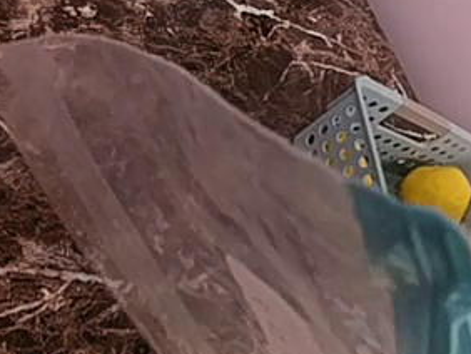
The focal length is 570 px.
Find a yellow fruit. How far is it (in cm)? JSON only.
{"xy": [435, 186], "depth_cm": 52.3}
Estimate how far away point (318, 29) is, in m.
0.611
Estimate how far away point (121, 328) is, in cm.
29.4
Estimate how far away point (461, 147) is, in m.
0.559
